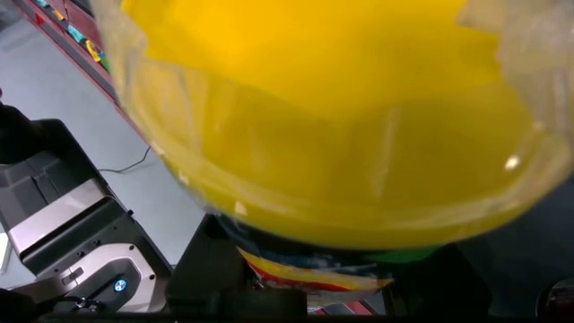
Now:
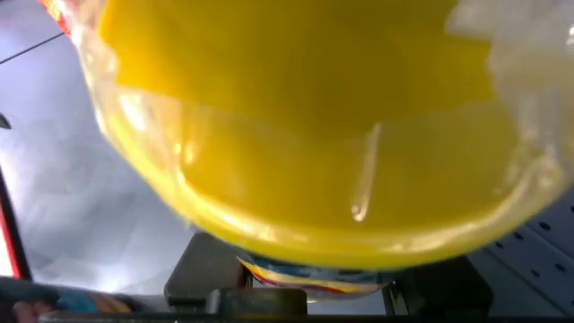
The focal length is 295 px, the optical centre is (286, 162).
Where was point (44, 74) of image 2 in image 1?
out of view
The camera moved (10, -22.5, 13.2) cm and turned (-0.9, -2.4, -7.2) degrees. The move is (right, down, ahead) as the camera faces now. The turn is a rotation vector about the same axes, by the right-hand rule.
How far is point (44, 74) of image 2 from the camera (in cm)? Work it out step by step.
In image 1: out of view, so can't triangulate
Depth ≈ 36.8 cm
